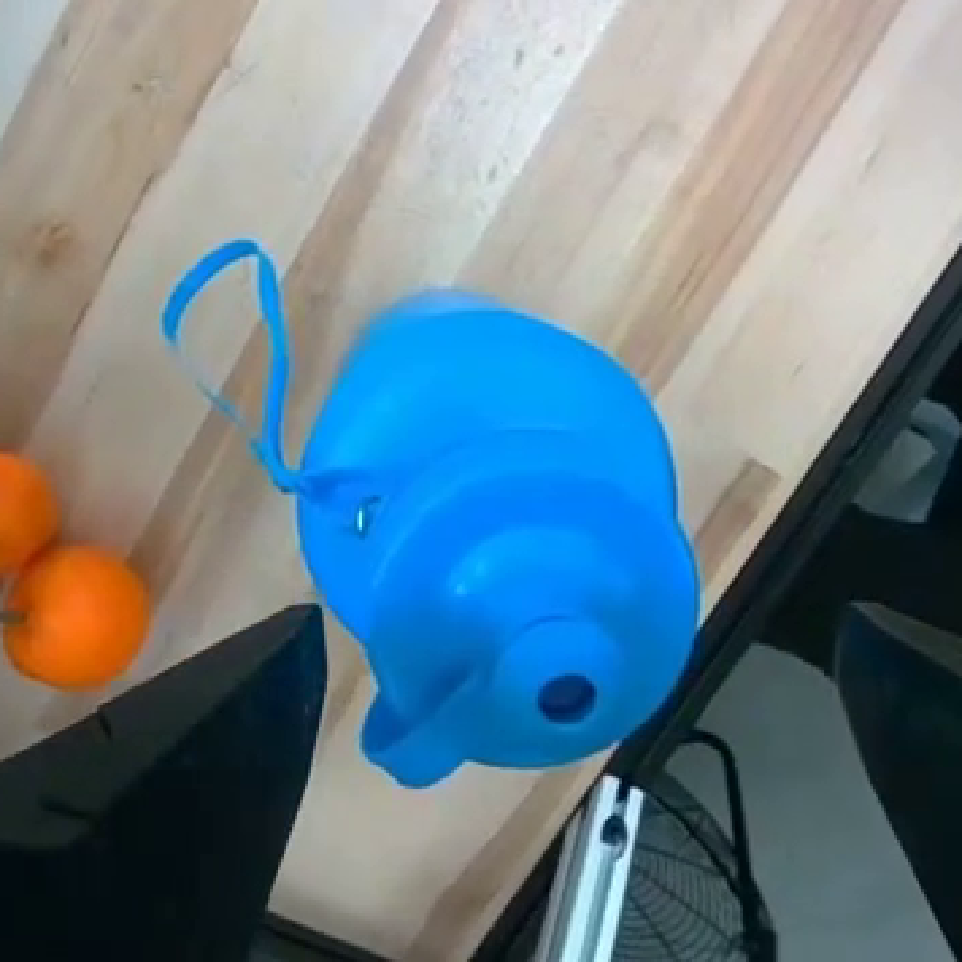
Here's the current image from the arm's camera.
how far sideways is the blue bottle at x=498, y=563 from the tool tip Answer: 1.1 cm left
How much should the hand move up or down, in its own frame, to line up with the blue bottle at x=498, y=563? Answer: 0.7 cm up
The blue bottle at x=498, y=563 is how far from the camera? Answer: around 11.2 cm
